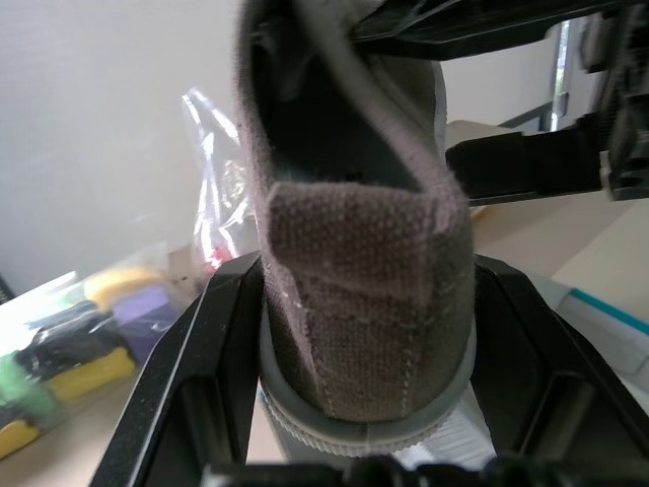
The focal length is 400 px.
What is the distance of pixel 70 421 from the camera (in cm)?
33.1

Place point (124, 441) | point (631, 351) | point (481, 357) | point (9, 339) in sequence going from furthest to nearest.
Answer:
1. point (9, 339)
2. point (631, 351)
3. point (481, 357)
4. point (124, 441)

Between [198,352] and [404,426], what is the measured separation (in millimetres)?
38

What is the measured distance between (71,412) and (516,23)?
400 mm

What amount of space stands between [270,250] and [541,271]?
34.0 centimetres

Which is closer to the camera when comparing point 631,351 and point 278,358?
point 278,358

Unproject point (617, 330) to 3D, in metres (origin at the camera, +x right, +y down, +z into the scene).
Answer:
(0.174, 0.051, 0.232)

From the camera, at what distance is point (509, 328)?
70 millimetres

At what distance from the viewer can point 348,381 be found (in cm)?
6.4

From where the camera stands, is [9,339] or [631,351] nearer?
[631,351]

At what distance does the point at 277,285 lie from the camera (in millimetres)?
62

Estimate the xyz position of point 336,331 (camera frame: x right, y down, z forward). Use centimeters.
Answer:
(0.2, 1.3, 5.9)

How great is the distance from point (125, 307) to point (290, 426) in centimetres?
29.6

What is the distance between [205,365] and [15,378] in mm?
325

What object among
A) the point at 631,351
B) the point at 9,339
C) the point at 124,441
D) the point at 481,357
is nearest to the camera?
the point at 124,441

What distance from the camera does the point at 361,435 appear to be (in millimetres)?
69

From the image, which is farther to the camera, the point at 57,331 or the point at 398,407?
the point at 57,331

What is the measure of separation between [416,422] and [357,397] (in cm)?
1.3

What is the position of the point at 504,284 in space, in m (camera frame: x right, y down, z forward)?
(0.034, 0.008, 0.076)

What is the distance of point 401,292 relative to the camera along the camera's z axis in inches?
2.17

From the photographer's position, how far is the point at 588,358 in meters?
0.063

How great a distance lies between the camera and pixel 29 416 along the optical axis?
0.316m

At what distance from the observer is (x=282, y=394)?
0.238 feet
